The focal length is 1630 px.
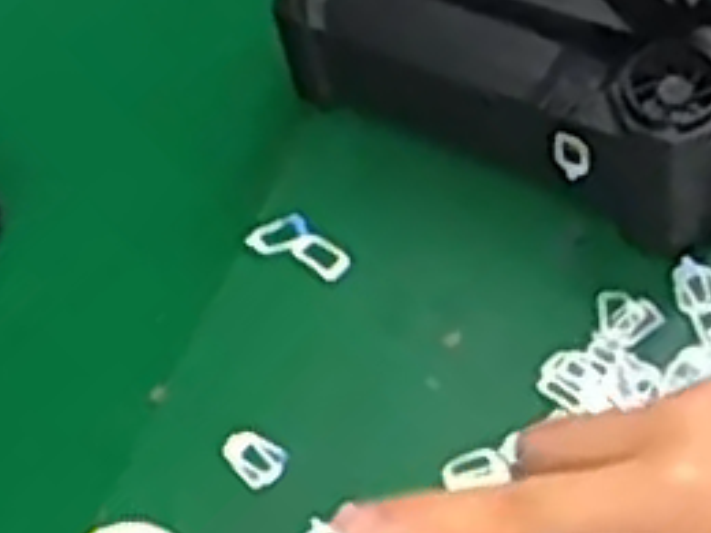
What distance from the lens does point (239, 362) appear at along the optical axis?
542mm

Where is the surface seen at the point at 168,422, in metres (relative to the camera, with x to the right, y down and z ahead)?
(-0.061, 0.051, 0.533)

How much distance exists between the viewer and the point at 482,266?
551 millimetres

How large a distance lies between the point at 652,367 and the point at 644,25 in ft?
0.357

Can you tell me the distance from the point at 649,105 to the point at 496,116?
0.056m

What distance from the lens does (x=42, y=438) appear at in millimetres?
816

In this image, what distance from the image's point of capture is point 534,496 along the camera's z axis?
0.379m

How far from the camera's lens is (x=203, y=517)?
51.2 centimetres

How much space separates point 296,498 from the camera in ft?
1.673

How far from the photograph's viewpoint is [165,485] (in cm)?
52.1

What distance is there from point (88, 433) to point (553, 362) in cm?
35.6

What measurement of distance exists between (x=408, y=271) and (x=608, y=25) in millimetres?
106

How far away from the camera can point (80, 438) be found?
81.8cm

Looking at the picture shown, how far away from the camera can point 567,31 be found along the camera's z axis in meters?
0.526

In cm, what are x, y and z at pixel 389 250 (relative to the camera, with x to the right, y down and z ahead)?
(1.2, -0.5, 55.8)

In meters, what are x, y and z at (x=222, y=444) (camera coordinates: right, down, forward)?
(-0.042, 0.057, 0.524)
